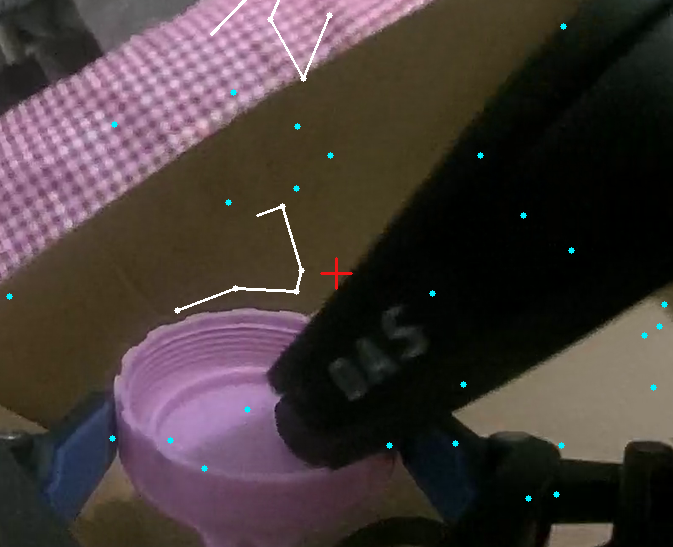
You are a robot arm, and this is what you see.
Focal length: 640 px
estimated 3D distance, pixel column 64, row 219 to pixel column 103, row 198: 25 millimetres
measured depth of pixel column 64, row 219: 322 millimetres
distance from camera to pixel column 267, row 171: 200 millimetres
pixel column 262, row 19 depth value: 356 millimetres
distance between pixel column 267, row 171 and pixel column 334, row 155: 26 millimetres
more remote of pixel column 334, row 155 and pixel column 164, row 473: Pixel column 334, row 155
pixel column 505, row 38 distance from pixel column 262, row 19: 182 millimetres
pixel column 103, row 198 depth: 327 millimetres
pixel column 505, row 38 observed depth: 223 millimetres
